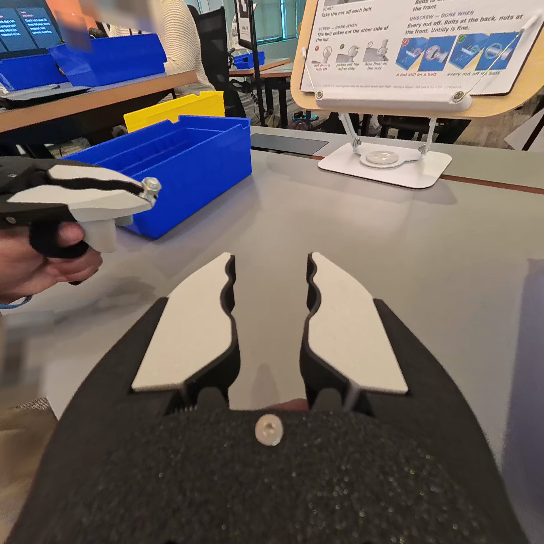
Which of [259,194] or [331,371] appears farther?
[259,194]

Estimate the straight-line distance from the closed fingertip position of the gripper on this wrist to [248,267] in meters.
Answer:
0.16

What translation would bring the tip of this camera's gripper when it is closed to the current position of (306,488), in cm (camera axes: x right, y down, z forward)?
(0.7, 4.9, -10.2)

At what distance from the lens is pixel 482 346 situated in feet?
0.66

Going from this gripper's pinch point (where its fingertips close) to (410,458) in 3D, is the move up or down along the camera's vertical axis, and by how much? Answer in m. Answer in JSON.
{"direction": "down", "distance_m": 0.046}

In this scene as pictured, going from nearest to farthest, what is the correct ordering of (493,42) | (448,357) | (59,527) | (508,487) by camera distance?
(59,527)
(508,487)
(448,357)
(493,42)

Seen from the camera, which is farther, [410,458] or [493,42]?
[493,42]

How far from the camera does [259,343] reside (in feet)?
0.74

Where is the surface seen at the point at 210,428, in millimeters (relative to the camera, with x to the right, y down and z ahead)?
(-13, 34, 49)

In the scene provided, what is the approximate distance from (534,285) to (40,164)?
0.50 meters

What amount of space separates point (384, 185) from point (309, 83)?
0.708 ft

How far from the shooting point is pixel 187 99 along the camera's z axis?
0.72 m

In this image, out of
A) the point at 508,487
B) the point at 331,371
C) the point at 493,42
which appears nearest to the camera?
the point at 331,371

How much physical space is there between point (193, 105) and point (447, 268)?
0.73 metres

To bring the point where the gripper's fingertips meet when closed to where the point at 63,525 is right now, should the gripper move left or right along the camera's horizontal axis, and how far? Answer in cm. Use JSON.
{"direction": "left", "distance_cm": 3.4}

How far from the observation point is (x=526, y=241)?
28.2 centimetres

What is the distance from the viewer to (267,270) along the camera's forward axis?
29.6 centimetres

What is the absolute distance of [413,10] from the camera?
11.78 inches

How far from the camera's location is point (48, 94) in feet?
1.82

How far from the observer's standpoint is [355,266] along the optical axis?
0.28 m

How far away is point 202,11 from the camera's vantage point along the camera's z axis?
14.497 ft

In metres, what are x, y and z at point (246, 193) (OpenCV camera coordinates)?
(-0.050, -0.153, 0.446)

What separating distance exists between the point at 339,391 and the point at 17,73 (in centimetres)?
173.5

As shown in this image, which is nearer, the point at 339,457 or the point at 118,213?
the point at 339,457

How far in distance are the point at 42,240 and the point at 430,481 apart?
0.27 meters

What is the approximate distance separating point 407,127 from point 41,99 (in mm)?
1900

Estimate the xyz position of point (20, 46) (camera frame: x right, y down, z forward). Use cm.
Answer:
(-260.9, -234.5, 236.8)
